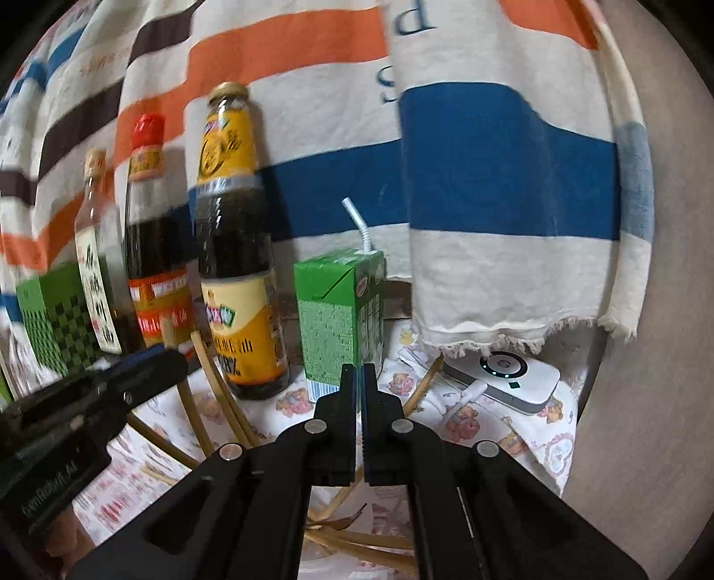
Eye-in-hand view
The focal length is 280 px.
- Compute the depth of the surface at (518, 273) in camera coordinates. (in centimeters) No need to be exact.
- approx. 10 cm
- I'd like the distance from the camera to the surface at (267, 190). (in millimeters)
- approx. 200 mm
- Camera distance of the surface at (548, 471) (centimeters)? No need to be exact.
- approx. 14 cm
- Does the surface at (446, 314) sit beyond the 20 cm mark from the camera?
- no
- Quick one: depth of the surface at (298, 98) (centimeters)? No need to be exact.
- approx. 16 cm
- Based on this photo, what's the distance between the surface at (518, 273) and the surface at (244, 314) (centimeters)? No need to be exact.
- approx. 16 cm
